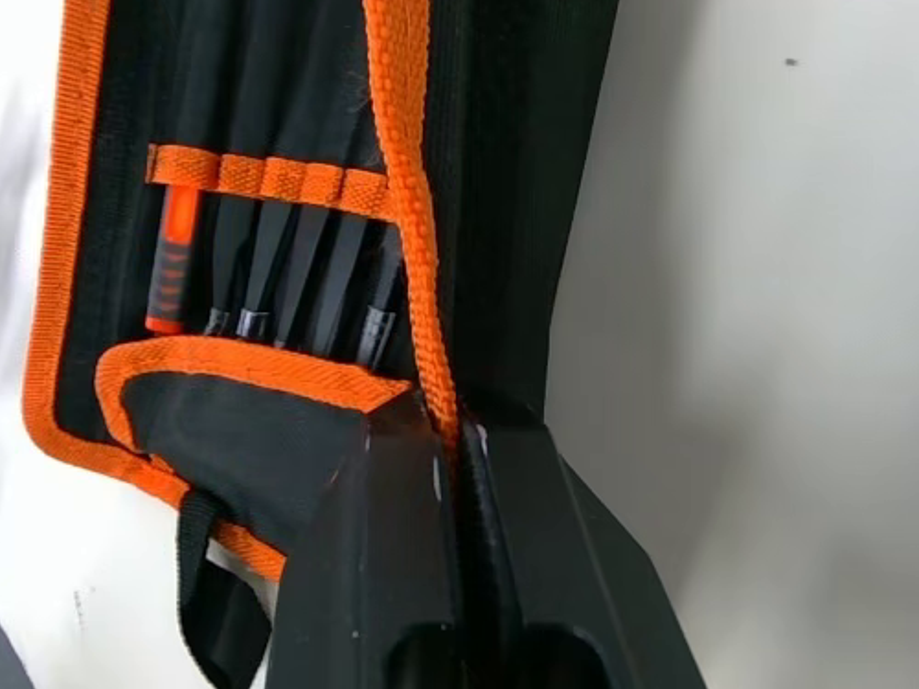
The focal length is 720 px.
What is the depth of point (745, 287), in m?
0.108
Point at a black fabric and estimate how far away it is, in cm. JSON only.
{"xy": [267, 449], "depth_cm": 15.2}
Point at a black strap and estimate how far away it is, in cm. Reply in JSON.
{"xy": [223, 618], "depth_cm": 16.4}
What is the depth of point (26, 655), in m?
0.275
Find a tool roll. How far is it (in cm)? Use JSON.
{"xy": [304, 109], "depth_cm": 15.4}
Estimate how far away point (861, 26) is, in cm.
10.0
